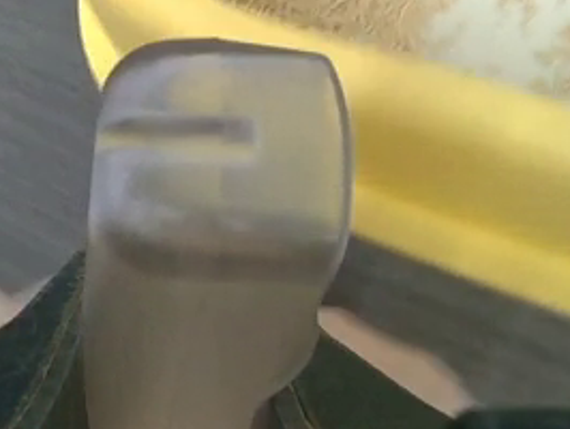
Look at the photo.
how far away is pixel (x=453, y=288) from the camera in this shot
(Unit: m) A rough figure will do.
It's roughly 0.32 metres from the lens.
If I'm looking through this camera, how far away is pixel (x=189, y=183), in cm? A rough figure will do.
Roughly 9 centimetres.
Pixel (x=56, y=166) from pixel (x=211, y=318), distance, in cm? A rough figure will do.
Close to 29 centimetres.
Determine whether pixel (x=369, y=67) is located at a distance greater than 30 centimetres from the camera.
No.
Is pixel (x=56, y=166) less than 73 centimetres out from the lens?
Yes.
